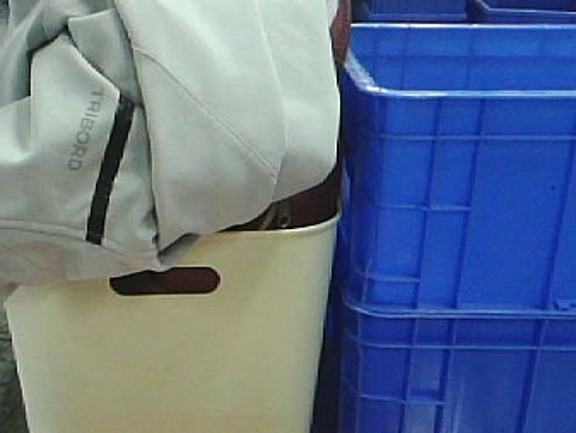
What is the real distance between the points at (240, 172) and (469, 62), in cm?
45.6
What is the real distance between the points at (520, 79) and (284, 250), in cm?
41.1
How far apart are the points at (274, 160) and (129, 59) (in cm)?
10.1
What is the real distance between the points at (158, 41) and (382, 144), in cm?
18.1
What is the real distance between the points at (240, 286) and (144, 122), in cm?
16.8
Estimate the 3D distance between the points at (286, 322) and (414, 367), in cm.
11.0
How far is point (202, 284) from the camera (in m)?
0.602
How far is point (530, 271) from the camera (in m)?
0.610
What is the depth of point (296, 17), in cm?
54.5
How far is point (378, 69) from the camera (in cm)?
84.0
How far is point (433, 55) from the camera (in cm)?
83.1
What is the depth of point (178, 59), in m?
0.469
